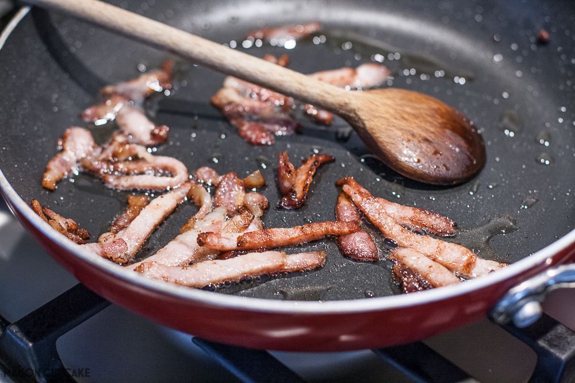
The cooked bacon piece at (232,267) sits 24 cm from the camera.
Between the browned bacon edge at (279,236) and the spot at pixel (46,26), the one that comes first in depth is the browned bacon edge at (279,236).
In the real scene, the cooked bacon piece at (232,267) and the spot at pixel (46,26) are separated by 17 cm, point to point.
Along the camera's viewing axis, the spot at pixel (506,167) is 30 cm out.
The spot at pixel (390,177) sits 29 cm from the camera.
